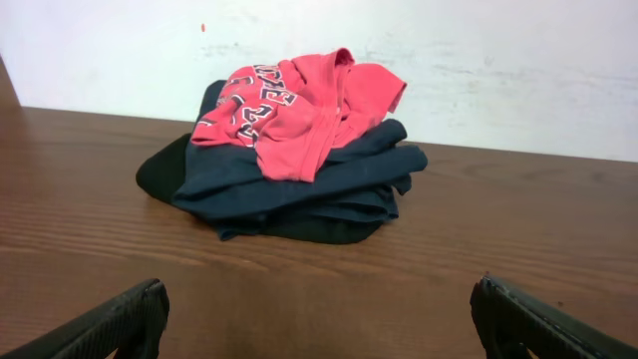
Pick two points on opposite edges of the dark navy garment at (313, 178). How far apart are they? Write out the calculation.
True span ≈ 26.4 cm
Opposite edges: (174, 196), (425, 165)
Apparent span = √((425 − 174)² + (196 − 165)²) = 253 px
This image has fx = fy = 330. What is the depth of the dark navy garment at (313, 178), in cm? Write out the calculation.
Distance from the camera = focal length × true span ÷ apparent span = 330 × 26.4 ÷ 253 = 34.4 cm
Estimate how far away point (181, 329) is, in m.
0.26
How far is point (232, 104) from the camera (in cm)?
36.8
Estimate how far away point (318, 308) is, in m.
0.29
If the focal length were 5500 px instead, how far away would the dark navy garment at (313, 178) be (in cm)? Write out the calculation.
Distance from the camera = focal length × true span ÷ apparent span = 5500 × 26.4 ÷ 253 = 573.9 cm
